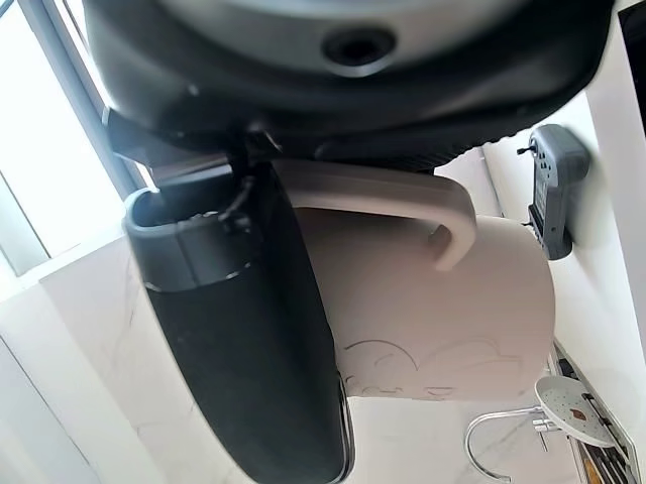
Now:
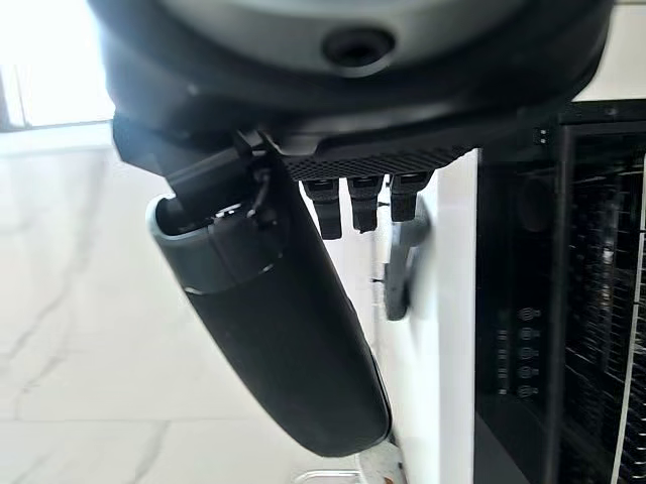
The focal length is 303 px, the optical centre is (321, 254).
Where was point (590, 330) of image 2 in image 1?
out of view
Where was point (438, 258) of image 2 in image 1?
[611, 187]
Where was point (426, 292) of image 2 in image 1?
[600, 224]
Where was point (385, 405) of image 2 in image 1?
on the gripper
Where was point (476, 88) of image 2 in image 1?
on the gripper
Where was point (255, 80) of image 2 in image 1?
on the gripper
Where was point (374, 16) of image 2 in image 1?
on the gripper
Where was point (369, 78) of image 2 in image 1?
on the gripper
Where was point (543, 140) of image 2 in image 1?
out of view
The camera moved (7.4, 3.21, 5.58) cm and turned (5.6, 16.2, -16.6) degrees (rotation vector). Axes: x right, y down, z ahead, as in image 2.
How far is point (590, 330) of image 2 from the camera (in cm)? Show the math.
Match in image 1: out of view, so can't triangulate
Depth by eye ≈ 34.7 cm
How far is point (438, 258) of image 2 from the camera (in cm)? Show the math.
Match in image 1: (611, 187)
Lens distortion: small
Without the rotation = (611, 187) rotated by (-5.6, -16.2, 16.6) degrees = (481, 285)
Shift in x = 481 - 438 = 43 px
Pixels from centre = 481 - 321 = 160 px
Depth = (focal length × move right - pixels from centre × move ahead) / shift = (303 × 7.4 - 160 × 5.58) / 43 = (2242.2 - 892.8) / 43 = 1349.4 / 43 = 31.4 cm
